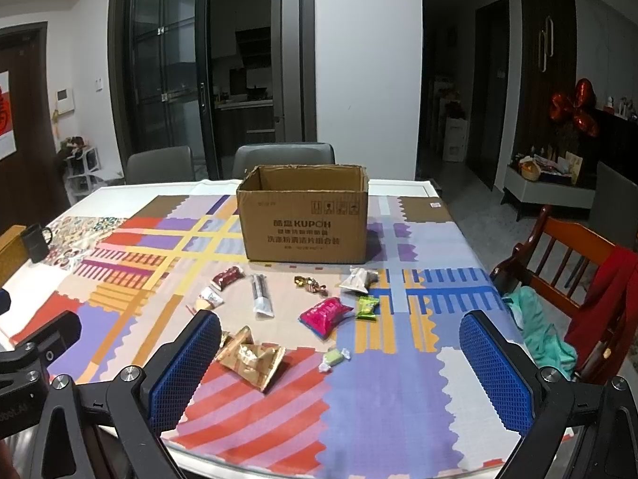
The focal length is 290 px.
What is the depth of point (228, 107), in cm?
339.8
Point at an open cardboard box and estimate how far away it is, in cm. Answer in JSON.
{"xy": [304, 221], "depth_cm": 50.9}
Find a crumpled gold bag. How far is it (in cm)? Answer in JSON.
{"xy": [252, 357], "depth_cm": 32.7}
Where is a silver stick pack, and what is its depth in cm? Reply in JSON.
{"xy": [259, 294], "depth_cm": 45.6}
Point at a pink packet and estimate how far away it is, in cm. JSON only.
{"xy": [326, 314], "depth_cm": 40.6}
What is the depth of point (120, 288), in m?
0.46
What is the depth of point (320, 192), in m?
0.48
